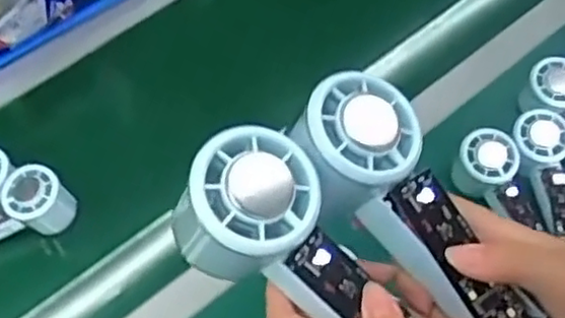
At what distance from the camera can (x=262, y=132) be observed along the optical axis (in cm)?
30.5

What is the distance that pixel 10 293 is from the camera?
1.035 m

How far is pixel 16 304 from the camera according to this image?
3.448 ft

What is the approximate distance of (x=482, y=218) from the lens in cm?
33.7

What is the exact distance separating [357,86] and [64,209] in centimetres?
47.5

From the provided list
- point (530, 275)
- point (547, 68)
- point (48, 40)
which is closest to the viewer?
point (530, 275)

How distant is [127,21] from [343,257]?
0.639 m

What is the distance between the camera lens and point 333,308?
1.005ft

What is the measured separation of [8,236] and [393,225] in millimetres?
499

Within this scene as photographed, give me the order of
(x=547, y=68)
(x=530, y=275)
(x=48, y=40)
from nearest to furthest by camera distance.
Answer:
(x=530, y=275)
(x=547, y=68)
(x=48, y=40)

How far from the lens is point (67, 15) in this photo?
808 millimetres

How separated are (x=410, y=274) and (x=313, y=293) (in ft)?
0.197

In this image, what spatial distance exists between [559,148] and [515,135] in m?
0.046

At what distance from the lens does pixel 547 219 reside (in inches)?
26.85

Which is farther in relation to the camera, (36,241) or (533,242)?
(36,241)

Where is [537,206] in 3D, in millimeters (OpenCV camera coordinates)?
(255, 48, 689)

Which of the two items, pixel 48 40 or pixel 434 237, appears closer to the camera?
pixel 434 237

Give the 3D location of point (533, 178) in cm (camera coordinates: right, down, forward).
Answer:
(25.5, 2.0, 69.9)

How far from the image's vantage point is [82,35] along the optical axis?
2.742 ft

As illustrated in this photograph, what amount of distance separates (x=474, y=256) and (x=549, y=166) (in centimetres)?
42.3

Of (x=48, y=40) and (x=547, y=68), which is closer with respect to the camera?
(x=547, y=68)

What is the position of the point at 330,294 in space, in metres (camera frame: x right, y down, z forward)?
(0.021, 0.060, 0.307)

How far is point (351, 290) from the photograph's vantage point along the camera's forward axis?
30.8 centimetres
